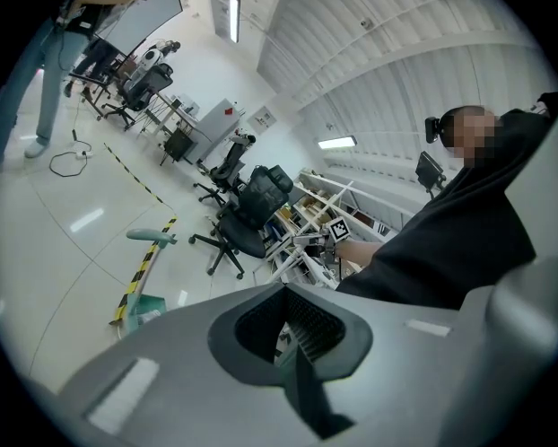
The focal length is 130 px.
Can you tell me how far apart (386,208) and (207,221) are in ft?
7.99

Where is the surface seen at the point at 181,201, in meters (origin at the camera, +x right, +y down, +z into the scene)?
(-1.223, -0.268, 1.484)

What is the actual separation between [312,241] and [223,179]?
186.2cm

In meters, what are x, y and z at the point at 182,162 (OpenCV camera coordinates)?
(-1.915, -1.182, 2.216)

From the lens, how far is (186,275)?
0.91 metres

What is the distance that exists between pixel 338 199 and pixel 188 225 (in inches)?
88.99

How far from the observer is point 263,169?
54.20 inches

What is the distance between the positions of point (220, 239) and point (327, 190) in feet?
8.31

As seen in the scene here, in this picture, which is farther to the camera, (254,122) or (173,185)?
(254,122)

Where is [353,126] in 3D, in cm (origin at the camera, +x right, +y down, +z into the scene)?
(146.1, -190.5, 207.7)

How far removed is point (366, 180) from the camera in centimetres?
263.2

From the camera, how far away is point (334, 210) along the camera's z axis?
2111 millimetres

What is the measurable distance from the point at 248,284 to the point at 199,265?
61.1 centimetres

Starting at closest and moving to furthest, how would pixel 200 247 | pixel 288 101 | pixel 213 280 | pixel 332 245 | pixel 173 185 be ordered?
pixel 332 245 < pixel 213 280 < pixel 200 247 < pixel 173 185 < pixel 288 101

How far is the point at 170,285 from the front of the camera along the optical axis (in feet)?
2.42

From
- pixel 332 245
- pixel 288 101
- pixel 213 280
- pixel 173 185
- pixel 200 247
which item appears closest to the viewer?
pixel 332 245

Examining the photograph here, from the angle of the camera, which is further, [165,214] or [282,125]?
[282,125]

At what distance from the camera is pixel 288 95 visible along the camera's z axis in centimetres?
266.9

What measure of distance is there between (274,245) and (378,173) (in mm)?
2748

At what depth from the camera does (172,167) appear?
5.900 feet

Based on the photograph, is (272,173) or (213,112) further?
(213,112)

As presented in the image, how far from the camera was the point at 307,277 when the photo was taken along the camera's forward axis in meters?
2.42

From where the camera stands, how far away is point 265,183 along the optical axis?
1.43 m
